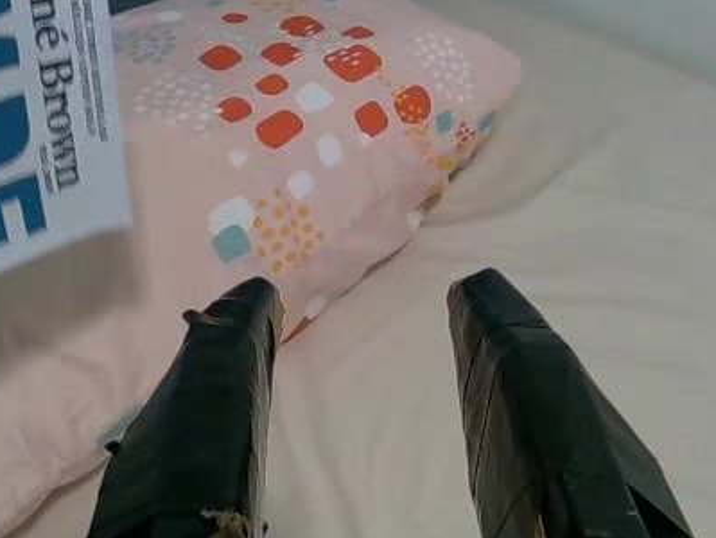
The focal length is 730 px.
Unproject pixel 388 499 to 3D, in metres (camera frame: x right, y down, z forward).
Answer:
(0.017, 0.131, 0.430)

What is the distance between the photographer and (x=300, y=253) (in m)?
0.474

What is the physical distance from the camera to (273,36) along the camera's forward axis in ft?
1.746

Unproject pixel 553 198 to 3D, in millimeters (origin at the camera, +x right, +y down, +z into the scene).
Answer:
(170, -63, 650)

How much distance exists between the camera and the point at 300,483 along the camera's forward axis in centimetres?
43.1

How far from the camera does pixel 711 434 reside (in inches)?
19.27

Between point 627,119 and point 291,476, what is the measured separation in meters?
0.531

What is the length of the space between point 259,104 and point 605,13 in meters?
0.551

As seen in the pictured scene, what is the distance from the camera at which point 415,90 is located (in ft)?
1.794

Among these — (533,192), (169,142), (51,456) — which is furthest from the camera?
(533,192)

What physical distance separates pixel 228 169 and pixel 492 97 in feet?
0.868

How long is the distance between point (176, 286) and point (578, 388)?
0.363m

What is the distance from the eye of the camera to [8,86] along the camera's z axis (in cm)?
23.7

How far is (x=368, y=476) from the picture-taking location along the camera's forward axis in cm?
44.1

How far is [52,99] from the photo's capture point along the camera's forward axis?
0.830ft

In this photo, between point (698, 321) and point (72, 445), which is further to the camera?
point (698, 321)

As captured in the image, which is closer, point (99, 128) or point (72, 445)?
point (99, 128)

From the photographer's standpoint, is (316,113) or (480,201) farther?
(480,201)

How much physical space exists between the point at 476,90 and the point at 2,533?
17.94 inches

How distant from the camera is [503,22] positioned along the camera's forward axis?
0.873 metres

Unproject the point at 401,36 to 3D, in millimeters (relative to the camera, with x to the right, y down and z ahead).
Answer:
(34, -184, 570)

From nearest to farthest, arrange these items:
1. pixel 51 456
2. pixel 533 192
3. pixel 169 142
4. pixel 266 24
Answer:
pixel 51 456, pixel 169 142, pixel 266 24, pixel 533 192

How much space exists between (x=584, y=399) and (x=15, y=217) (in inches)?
9.48
